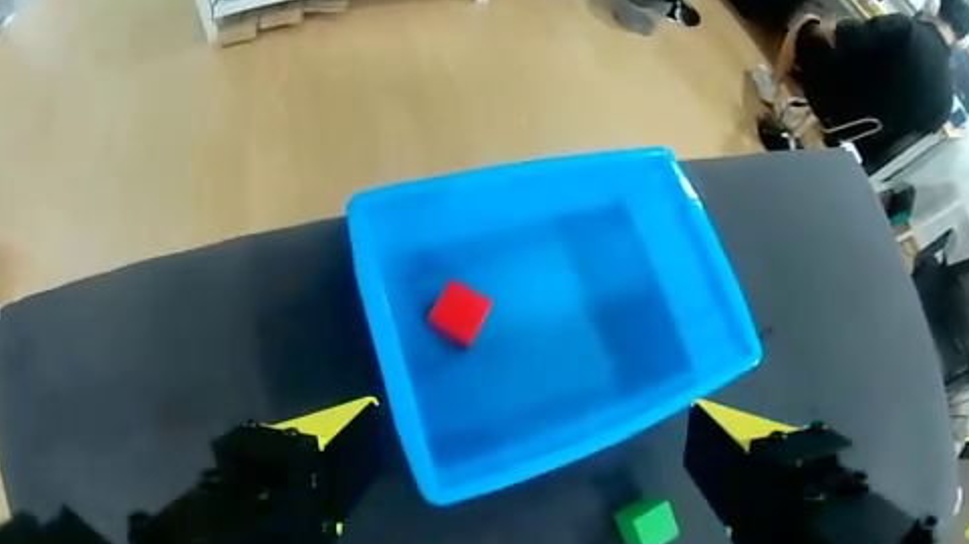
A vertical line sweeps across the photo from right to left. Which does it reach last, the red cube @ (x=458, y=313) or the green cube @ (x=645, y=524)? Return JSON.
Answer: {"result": "the red cube"}
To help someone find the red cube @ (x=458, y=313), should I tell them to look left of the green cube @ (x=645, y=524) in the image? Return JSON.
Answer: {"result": "yes"}
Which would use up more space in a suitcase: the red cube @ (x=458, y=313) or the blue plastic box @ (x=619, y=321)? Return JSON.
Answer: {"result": "the blue plastic box"}
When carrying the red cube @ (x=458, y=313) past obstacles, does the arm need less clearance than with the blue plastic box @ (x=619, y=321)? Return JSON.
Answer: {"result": "yes"}
